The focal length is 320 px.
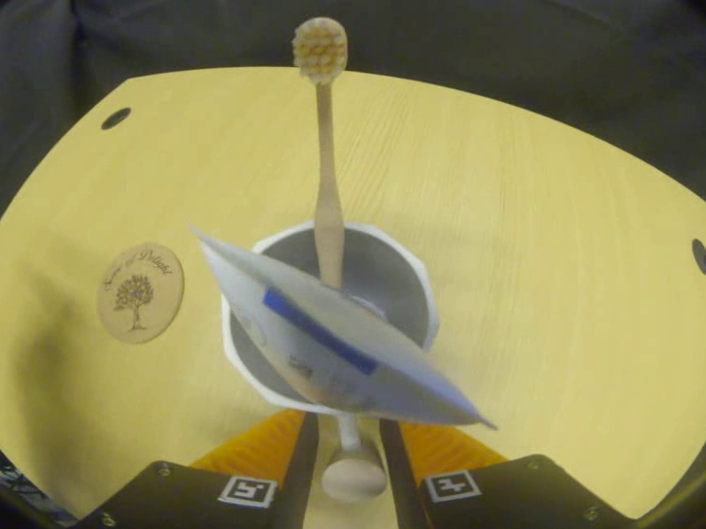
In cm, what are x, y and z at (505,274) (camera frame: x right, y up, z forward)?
(10.9, -0.6, 21.0)

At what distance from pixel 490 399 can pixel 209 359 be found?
18.9 cm

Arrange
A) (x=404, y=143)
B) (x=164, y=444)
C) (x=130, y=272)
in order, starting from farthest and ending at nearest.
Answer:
(x=404, y=143) → (x=130, y=272) → (x=164, y=444)

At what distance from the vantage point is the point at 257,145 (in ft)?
0.996

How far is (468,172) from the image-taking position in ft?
0.871

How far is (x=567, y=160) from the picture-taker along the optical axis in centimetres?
27.3

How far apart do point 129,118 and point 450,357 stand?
542mm

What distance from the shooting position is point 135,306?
8.47 inches

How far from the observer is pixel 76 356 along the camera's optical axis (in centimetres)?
19.3

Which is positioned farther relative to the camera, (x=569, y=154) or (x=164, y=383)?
(x=569, y=154)

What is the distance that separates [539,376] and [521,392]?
0.018 meters

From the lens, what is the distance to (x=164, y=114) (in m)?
0.350

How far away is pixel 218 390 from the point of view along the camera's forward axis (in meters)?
0.184

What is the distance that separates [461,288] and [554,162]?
0.681 ft

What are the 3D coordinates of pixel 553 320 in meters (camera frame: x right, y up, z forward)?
(0.142, -0.042, 0.191)

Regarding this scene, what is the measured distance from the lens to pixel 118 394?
6.99 inches

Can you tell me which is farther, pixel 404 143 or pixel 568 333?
pixel 404 143

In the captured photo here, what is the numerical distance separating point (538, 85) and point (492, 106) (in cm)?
13.4

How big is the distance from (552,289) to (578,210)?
4.17 inches

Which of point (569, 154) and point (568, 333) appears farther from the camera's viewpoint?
point (569, 154)

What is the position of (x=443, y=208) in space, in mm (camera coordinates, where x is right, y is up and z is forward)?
(72, 52, 245)

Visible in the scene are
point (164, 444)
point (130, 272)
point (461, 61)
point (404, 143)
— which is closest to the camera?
point (164, 444)

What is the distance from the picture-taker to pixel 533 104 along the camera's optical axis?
380 mm
